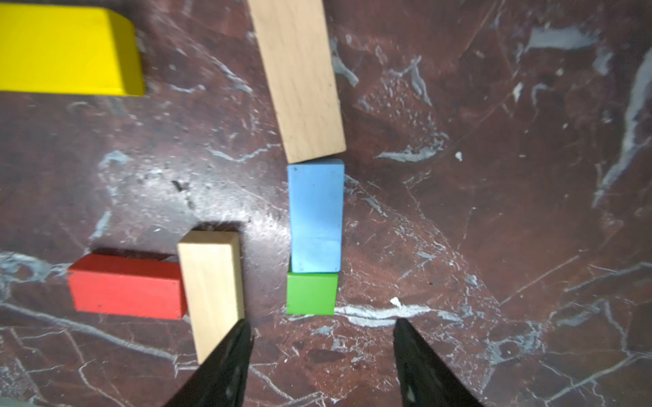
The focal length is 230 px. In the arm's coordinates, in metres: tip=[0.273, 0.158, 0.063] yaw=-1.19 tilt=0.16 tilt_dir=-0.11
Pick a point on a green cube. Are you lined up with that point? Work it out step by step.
Green cube: pixel (311, 289)
Where the gripper would land: (317, 269)
Gap right in the picture: about -0.003 m
Gap up in the picture: about -0.014 m
Picture right, in the arm's axes = (cos(yaw), sin(yaw)) = (cos(-1.19), sin(-1.19)) = (0.372, -0.928)
Picture up, in the arm's axes = (-sin(yaw), cos(yaw)) = (0.928, 0.372)
Move = gap right * picture right + gap up * picture up = -0.003 * (0.372, -0.928) + (-0.014) * (0.928, 0.372) = (-0.014, -0.002) m
Target = tip + move = (0.273, 0.158) + (-0.014, -0.002) = (0.259, 0.156) m
Length of the move = sqrt((-0.014)^2 + (-0.002)^2) = 0.014 m
Lined up (within 0.02 m)? 0.014 < 0.02, so yes
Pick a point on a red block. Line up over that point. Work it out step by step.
Red block: pixel (119, 286)
Where the gripper would land: (317, 269)
Gap right in the picture: about -0.116 m
Gap up in the picture: about -0.010 m
Picture right, in the arm's axes = (cos(yaw), sin(yaw)) = (cos(-1.19), sin(-1.19)) = (0.372, -0.928)
Picture up, in the arm's axes = (-sin(yaw), cos(yaw)) = (0.928, 0.372)
Move = gap right * picture right + gap up * picture up = -0.116 * (0.372, -0.928) + (-0.010) * (0.928, 0.372) = (-0.052, 0.104) m
Target = tip + move = (0.273, 0.158) + (-0.052, 0.104) = (0.221, 0.262) m
Length of the move = sqrt((-0.052)^2 + 0.104^2) = 0.116 m
Lined up before the move (within 0.02 m)? 0.116 >= 0.02, so no
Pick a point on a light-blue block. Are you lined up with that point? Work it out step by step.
Light-blue block: pixel (315, 178)
Where the gripper would land: (317, 269)
Gap right in the picture: about -0.001 m
Gap up in the picture: about 0.051 m
Picture right, in the arm's axes = (cos(yaw), sin(yaw)) = (cos(-1.19), sin(-1.19)) = (0.372, -0.928)
Picture up, in the arm's axes = (-sin(yaw), cos(yaw)) = (0.928, 0.372)
Move = gap right * picture right + gap up * picture up = -0.001 * (0.372, -0.928) + 0.051 * (0.928, 0.372) = (0.047, 0.020) m
Target = tip + move = (0.273, 0.158) + (0.047, 0.020) = (0.320, 0.178) m
Length of the move = sqrt(0.047^2 + 0.020^2) = 0.051 m
Lined up (within 0.02 m)? 0.051 >= 0.02, so no
